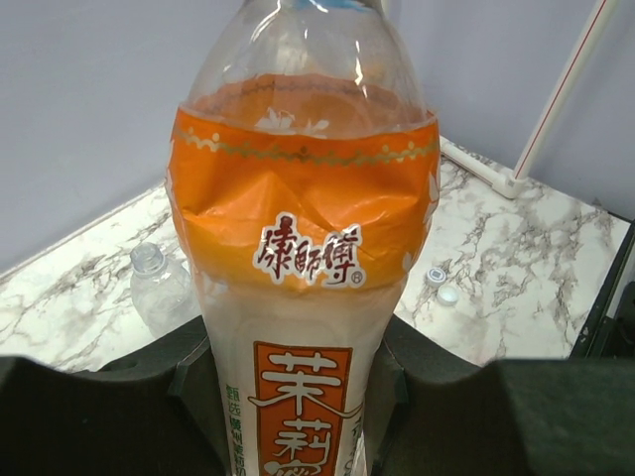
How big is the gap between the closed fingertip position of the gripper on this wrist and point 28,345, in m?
0.56

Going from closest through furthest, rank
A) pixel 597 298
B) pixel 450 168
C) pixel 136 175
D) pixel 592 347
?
pixel 592 347 < pixel 597 298 < pixel 136 175 < pixel 450 168

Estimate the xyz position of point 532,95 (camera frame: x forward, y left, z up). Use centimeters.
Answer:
(73.6, -40.4, 28.1)

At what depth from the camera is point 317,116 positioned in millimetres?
76

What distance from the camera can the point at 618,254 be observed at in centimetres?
65.4

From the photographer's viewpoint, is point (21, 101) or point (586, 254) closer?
point (21, 101)

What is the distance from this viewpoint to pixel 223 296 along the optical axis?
8.0 centimetres

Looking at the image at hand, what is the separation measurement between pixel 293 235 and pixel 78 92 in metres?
0.64

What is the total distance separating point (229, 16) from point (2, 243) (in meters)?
0.53

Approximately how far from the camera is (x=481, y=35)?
2.401 ft

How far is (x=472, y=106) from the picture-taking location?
2.716 feet

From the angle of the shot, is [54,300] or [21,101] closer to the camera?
[21,101]

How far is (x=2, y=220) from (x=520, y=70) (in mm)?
908

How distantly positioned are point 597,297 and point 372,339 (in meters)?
0.66

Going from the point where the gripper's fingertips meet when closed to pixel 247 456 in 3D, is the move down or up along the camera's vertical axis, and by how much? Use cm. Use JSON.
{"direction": "down", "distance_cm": 3.3}

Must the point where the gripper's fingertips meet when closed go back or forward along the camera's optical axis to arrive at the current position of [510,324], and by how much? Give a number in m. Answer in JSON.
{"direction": "forward", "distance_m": 0.412}

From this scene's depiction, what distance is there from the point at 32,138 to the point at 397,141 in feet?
2.12

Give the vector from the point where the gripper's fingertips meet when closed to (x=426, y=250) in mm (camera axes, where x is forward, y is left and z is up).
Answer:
(500, -183, 6)

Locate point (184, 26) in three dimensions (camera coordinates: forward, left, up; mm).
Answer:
(636, 226, 358)

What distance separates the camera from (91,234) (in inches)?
25.83

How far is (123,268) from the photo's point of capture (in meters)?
0.61

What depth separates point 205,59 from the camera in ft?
2.29

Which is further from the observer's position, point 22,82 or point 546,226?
point 546,226

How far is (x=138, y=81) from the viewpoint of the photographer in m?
0.62

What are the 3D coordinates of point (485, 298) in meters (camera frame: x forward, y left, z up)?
(0.590, -0.251, -0.086)

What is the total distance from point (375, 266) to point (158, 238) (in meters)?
0.64

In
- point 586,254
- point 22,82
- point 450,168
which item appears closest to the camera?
point 22,82
